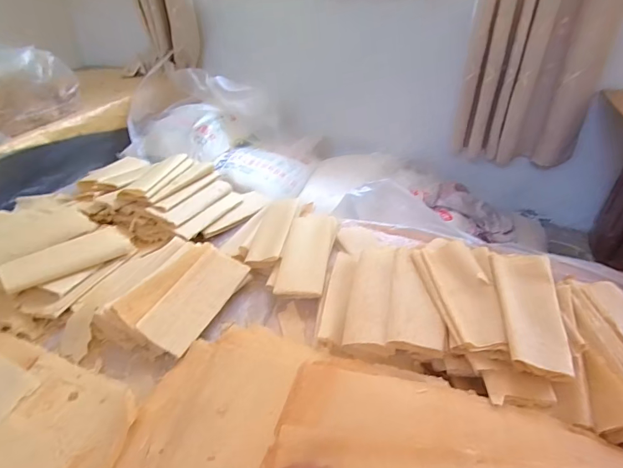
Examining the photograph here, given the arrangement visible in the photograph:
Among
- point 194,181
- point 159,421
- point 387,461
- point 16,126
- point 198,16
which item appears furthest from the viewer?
point 198,16

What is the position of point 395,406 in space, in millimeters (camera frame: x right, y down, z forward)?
(130, 266, 604)

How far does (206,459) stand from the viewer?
0.574 m

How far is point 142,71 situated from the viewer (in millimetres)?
2129

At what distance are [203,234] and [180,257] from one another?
7.15 inches

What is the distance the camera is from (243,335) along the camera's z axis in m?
0.749

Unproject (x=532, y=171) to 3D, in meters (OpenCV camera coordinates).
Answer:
(1.179, -0.332, 2.085)

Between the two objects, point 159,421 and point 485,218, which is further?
point 485,218

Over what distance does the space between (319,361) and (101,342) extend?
1.497ft

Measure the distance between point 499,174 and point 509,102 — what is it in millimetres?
618

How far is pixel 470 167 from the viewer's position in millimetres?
2192

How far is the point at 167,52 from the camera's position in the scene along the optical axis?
206.2 centimetres

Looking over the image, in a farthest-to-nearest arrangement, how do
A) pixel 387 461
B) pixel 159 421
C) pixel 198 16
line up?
1. pixel 198 16
2. pixel 159 421
3. pixel 387 461

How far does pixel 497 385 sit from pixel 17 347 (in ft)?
2.984

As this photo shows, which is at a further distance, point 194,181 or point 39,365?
point 194,181

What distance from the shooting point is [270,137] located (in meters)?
1.830

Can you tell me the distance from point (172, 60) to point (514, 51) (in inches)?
63.01

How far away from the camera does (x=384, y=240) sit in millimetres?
1046

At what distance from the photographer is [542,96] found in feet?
5.181

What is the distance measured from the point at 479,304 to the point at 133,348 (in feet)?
2.239

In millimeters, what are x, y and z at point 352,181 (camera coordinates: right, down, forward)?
(175, -227, 1680)

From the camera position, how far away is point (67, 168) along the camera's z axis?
165.4 cm

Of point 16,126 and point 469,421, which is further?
point 16,126
